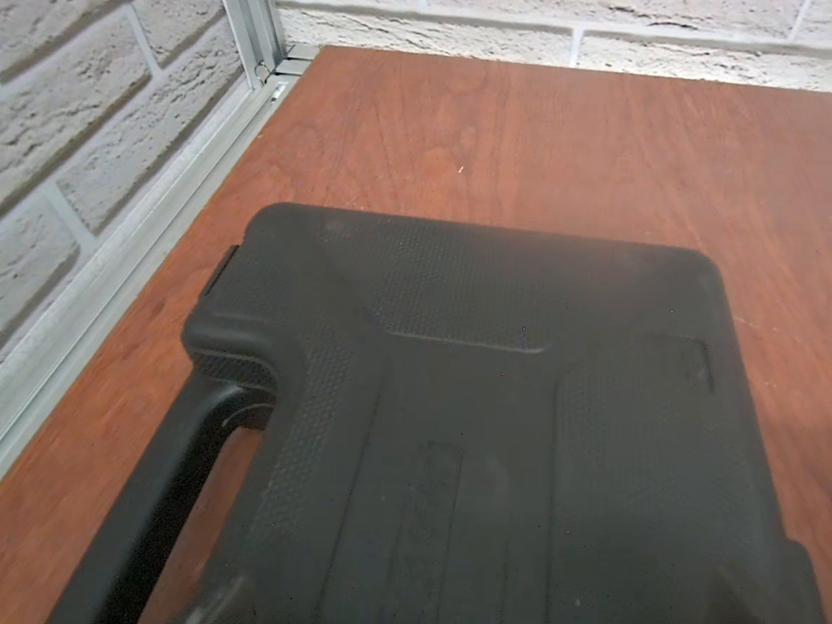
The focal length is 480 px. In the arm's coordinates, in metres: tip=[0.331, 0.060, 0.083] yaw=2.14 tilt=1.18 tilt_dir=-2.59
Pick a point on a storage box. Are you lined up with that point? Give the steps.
Storage box: at (525, 473)
Going straight down, the gripper lands at: (482, 606)
Error right in the picture ≈ 0.012 m
Error up in the picture ≈ 0.029 m
Picture right, in the arm's axes = (cos(yaw), sin(yaw)) = (cos(2.14), sin(2.14)) = (-0.539, 0.842)
Picture up, in the arm's axes = (-sin(yaw), cos(yaw)) = (-0.842, -0.539)
Move = error right × picture right + error up × picture up = 0.012 × (-0.539, 0.842) + 0.029 × (-0.842, -0.539) = (-0.031, -0.006) m
Goal = tip + move = (0.331, 0.060) + (-0.031, -0.006) = (0.300, 0.054) m
Length of the move = √((-0.031)² + (-0.006)²) = 0.032 m
Lined up (within 0.02 m)? 0.032 ≥ 0.02, so no
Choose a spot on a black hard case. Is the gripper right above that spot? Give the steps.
Black hard case: at (477, 392)
Going straight down, the gripper lands at: (482, 606)
Error right in the picture ≈ -0.002 m
Error up in the picture ≈ 0.053 m
Picture right, in the arm's axes = (cos(yaw), sin(yaw)) = (cos(2.14), sin(2.14)) = (-0.539, 0.842)
Picture up, in the arm's axes = (-sin(yaw), cos(yaw)) = (-0.842, -0.539)
Move = error right × picture right + error up × picture up = -0.002 × (-0.539, 0.842) + 0.053 × (-0.842, -0.539) = (-0.044, -0.030) m
Goal = tip + move = (0.331, 0.060) + (-0.044, -0.030) = (0.287, 0.030) m
Length of the move = √((-0.044)² + (-0.030)²) = 0.053 m
Lined up (within 0.02 m)? 0.053 ≥ 0.02, so no
